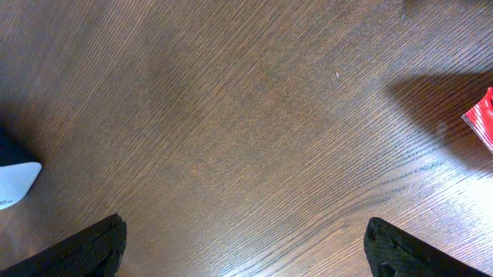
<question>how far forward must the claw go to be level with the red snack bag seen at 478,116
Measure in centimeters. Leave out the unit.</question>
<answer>7.4</answer>
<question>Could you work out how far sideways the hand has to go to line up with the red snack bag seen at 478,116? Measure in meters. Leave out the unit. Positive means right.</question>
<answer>0.145</answer>
